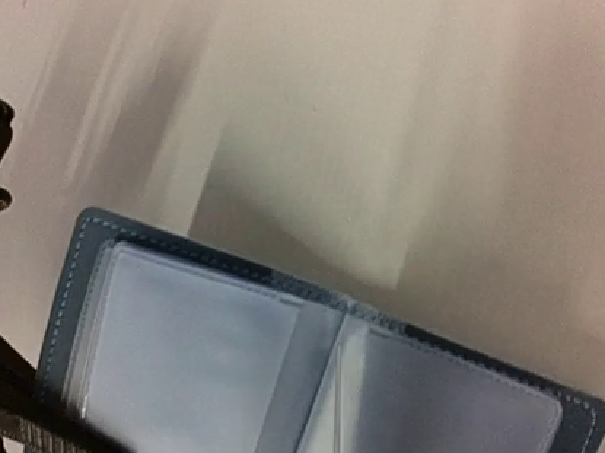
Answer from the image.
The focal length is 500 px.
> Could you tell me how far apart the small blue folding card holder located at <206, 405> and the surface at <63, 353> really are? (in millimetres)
44 millimetres
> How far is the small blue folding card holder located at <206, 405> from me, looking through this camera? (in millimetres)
125 millimetres
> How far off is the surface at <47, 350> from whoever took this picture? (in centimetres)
12.9 centimetres
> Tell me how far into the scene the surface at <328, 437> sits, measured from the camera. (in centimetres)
12.1 centimetres
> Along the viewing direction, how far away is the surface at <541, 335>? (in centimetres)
11.9 centimetres
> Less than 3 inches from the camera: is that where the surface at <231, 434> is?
No
